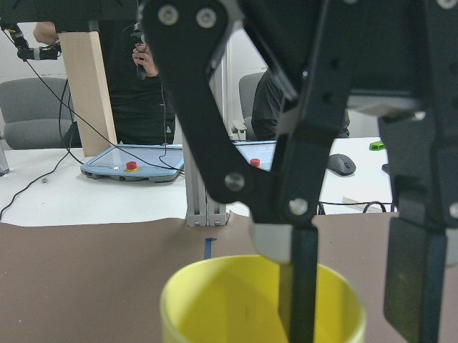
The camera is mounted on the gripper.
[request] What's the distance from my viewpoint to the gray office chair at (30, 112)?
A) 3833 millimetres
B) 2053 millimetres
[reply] B
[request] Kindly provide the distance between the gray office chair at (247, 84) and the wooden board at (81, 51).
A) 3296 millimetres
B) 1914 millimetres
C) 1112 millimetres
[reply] C
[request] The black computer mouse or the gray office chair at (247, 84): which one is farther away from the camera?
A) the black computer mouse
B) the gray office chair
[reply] B
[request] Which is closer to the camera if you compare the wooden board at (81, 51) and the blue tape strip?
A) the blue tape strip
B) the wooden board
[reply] A
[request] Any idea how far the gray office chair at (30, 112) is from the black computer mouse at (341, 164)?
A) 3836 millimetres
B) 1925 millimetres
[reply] B
